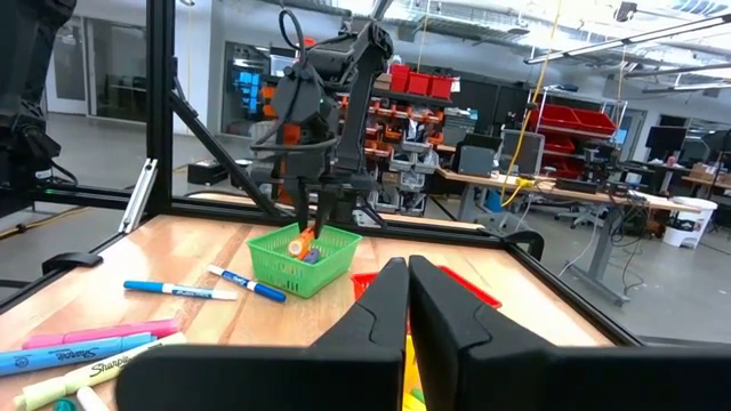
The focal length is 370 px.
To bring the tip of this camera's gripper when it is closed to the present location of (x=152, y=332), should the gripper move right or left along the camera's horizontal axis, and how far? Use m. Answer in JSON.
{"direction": "left", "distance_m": 0.223}

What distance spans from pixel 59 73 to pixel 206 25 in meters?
1.775

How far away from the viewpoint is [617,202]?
2.302 m

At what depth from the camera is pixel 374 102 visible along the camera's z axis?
7.072ft

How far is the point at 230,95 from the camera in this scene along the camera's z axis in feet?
15.514

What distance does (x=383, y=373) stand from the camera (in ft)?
0.109

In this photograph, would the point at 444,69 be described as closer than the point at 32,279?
No

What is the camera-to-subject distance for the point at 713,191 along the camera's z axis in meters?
4.322

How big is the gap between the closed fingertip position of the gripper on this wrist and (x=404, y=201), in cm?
226.7

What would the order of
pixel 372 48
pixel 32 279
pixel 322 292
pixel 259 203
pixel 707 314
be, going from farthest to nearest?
pixel 707 314 → pixel 32 279 → pixel 259 203 → pixel 372 48 → pixel 322 292

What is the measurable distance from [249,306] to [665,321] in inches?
113.14

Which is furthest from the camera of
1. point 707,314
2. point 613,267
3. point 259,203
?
point 613,267

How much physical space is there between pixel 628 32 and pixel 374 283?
214.08 inches

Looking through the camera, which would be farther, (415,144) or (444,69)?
(444,69)

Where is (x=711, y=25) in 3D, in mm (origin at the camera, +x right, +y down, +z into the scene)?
(3423, -1811, 3658)

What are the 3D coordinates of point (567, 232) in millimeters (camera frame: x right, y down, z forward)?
(2151, 276, 3965)

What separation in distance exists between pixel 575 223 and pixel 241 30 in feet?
15.333

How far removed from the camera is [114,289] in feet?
1.458

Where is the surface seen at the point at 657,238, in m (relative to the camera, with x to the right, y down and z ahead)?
(3.298, 0.356, 4.161)

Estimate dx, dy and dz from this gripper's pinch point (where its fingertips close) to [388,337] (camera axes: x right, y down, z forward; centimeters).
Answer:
(-0.7, 0.3, -4.9)

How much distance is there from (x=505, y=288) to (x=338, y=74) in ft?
1.417

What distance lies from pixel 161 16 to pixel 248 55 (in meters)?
4.506

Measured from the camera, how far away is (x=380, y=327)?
0.064 meters

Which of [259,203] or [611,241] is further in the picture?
[611,241]

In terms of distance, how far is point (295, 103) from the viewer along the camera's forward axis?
1.563ft

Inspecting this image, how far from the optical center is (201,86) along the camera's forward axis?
15.294 feet

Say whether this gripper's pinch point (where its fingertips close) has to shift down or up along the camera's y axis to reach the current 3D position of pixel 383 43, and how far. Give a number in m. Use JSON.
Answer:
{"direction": "up", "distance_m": 0.288}
